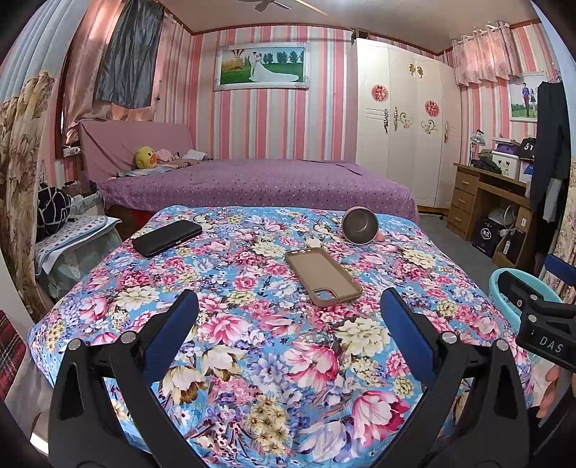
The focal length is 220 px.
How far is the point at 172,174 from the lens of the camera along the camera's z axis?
1.47 metres

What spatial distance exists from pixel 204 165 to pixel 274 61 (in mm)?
1915

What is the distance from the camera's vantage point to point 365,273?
350 mm

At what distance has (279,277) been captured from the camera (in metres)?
0.34

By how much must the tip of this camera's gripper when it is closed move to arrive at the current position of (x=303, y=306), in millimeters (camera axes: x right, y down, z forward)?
(21, 65, 147)

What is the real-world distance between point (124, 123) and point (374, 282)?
226.0 centimetres

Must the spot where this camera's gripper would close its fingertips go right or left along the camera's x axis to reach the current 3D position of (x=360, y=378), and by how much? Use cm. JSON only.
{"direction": "right", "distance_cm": 7.1}

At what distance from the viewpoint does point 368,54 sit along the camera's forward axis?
1910 millimetres

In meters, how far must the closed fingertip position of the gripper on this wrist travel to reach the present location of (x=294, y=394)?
0.12

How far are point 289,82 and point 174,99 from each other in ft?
5.30

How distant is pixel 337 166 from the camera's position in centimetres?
204.1

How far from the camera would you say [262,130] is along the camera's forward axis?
286.9 centimetres

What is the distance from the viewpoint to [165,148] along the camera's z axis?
2.19 meters

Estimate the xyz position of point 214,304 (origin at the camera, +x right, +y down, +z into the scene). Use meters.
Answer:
(-0.096, 0.099, 0.272)

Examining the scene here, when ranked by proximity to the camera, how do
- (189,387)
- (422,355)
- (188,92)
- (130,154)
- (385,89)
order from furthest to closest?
(188,92)
(385,89)
(130,154)
(189,387)
(422,355)

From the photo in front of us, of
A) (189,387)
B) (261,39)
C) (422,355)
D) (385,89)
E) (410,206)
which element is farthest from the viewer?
(261,39)

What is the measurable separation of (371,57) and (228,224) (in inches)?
107.14

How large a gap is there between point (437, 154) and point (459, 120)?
0.69 m

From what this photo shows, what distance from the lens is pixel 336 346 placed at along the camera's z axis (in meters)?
0.21

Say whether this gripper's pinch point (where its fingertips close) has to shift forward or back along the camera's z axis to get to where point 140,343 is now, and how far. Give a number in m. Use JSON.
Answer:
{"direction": "back", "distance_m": 0.075}

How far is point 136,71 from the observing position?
4.244ft

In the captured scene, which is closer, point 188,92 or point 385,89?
point 385,89

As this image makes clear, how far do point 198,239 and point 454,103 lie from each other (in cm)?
339.6

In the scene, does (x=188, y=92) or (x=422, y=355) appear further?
(x=188, y=92)

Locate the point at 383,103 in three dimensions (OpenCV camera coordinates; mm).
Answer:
(1124, -1470, 2128)

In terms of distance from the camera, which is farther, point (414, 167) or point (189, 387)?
point (414, 167)

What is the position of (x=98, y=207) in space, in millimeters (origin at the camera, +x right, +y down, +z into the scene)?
(-1275, -148, 1087)
